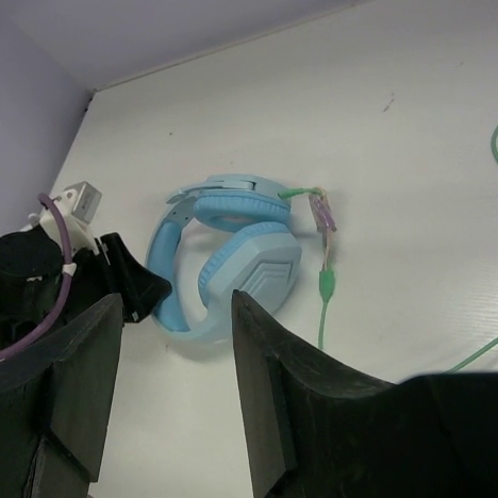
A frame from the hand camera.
Relative to the end effector, the ear cup seen at (x=228, y=211) falls on the right.
For the fingers to line up with the headphones, the hand should shift 0.065 m to the right.
The approach-axis offset between the TCP and the ear cup seen at (x=228, y=211) is 0.227 m.
